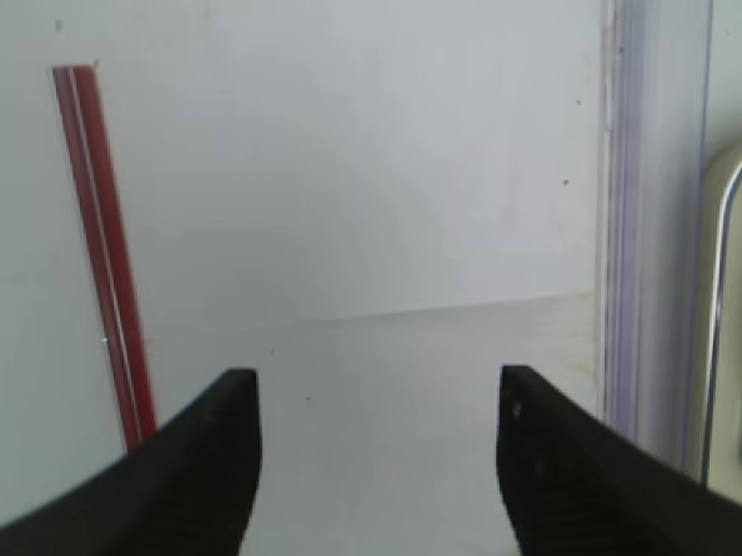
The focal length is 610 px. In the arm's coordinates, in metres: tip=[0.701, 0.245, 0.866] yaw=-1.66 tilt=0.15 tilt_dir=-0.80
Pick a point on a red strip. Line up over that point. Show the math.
Red strip: at (76, 81)
Going straight down, the gripper lands at: (351, 293)
Gap right in the image ~ -0.077 m
Gap up in the image ~ 0.065 m
Image right, in the arm's axes = (cos(yaw), sin(yaw)) = (cos(-1.66), sin(-1.66)) = (-0.089, -0.996)
Image up, in the arm's axes = (-sin(yaw), cos(yaw)) = (0.996, -0.089)
Move = gap right * image right + gap up * image up = -0.077 * (-0.089, -0.996) + 0.065 * (0.996, -0.089) = (0.072, 0.071) m
Target = tip + move = (0.701, 0.245) + (0.072, 0.071) = (0.773, 0.316) m
Length of the move = sqrt(0.072**2 + 0.071**2) = 0.101 m
Lined up before the move (within 0.02 m)? 0.101 >= 0.02, so no
